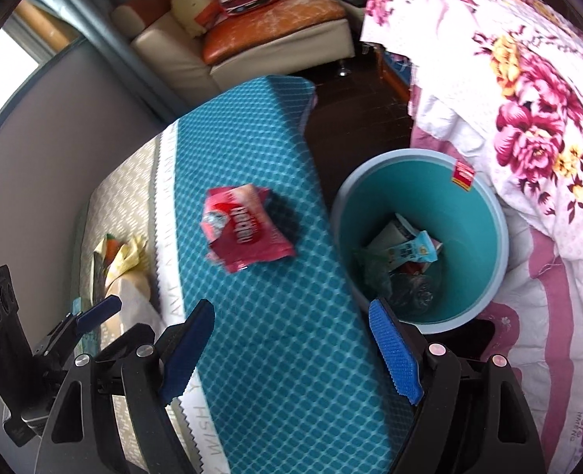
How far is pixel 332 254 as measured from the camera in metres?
0.22

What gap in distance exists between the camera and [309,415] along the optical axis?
0.17 metres

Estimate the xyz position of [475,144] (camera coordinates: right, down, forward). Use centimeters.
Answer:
(32.9, -16.7, 31.1)

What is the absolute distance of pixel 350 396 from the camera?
0.557 ft

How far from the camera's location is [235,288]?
0.785ft

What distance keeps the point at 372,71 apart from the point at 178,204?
1168 millimetres

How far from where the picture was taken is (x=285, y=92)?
1.241ft

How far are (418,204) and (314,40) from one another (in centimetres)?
86.5

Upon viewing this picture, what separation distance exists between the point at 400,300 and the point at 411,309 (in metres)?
0.02

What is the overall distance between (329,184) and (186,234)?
2.149 ft

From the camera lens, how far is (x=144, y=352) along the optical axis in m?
0.07

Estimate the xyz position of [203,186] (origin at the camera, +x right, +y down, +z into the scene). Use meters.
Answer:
(-0.120, -0.068, 0.307)

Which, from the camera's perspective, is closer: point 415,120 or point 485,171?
point 485,171

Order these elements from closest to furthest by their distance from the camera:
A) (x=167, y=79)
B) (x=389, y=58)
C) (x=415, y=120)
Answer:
1. (x=415, y=120)
2. (x=389, y=58)
3. (x=167, y=79)

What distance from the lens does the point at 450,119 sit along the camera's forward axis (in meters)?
0.33

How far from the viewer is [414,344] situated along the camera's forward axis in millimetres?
79

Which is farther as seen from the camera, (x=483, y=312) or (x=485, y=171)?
(x=483, y=312)

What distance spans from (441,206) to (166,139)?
0.51m

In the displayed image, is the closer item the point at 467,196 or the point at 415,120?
the point at 467,196

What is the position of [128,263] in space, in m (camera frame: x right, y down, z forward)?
(-0.214, 0.034, 0.263)

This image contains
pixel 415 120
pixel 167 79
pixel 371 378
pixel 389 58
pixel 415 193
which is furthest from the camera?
pixel 167 79

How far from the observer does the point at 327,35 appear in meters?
0.73

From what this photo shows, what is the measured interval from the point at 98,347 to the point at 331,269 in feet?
1.37
